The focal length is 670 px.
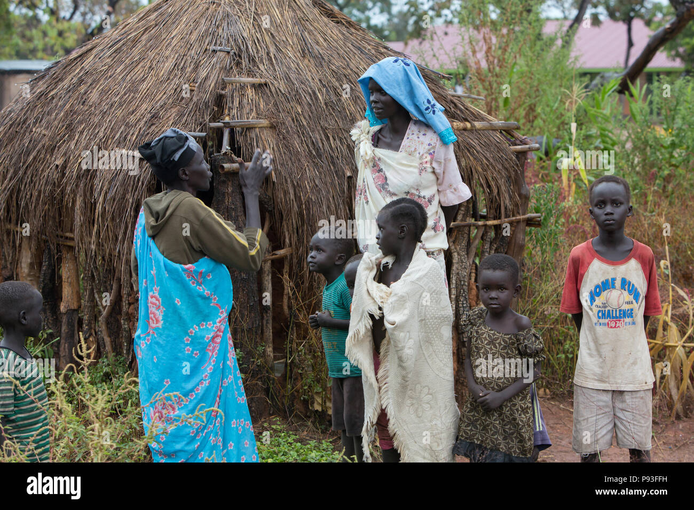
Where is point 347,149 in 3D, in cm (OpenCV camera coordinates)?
(1, -74, 467)

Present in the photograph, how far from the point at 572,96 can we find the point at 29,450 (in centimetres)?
796

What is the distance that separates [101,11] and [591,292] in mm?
21173

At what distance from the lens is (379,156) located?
3498 millimetres

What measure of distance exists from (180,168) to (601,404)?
2.38 metres

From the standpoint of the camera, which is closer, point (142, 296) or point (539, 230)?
point (142, 296)

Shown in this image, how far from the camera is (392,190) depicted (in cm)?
346

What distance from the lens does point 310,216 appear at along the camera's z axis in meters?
4.48

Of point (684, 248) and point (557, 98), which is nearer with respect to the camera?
point (684, 248)

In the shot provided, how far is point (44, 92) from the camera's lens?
5539mm

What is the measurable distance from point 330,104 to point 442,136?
64.3 inches

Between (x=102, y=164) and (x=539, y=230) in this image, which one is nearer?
(x=102, y=164)

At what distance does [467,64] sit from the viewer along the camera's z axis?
31.6 ft

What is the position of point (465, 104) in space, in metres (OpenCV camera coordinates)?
(0.92, -1.16, 5.14)

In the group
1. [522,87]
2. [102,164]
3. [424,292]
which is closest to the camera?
[424,292]

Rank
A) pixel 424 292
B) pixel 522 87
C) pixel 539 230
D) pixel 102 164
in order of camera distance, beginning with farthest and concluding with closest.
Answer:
pixel 522 87 → pixel 539 230 → pixel 102 164 → pixel 424 292

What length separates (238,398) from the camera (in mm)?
3246

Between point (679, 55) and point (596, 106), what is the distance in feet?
42.7

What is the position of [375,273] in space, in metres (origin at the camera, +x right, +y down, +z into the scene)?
(0.14, 0.09, 3.17)

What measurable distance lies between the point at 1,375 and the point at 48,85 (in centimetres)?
353

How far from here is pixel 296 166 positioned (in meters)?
4.45

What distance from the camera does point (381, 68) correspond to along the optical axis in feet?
10.9

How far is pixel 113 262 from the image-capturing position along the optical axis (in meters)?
4.62
